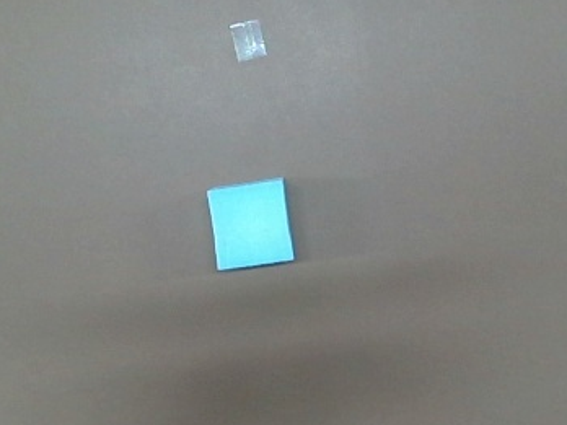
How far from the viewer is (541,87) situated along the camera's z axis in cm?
52.3

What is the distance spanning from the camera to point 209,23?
0.514 metres

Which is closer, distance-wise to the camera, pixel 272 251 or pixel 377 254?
pixel 272 251

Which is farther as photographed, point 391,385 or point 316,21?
point 391,385

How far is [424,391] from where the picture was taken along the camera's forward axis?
0.552 meters

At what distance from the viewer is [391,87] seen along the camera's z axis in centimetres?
52.2

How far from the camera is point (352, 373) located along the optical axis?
55.0 cm

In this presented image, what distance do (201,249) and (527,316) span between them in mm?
287

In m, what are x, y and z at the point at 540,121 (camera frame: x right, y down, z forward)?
(0.212, -0.075, 0.526)

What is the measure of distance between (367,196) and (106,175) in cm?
21.9

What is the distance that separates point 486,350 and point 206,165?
0.291 metres

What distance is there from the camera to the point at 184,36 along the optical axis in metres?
0.515

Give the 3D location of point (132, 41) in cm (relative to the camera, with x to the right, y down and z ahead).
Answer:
(-12.2, -13.8, 51.5)

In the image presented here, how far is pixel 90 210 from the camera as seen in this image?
0.530m

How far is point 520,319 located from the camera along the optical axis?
1.791 ft

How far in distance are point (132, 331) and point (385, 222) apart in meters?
0.236

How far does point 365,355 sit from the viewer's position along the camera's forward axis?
0.548 metres

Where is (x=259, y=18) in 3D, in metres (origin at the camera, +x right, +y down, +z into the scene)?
(-0.019, -0.156, 0.514)

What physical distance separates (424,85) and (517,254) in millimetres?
164

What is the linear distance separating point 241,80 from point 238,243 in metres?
0.135
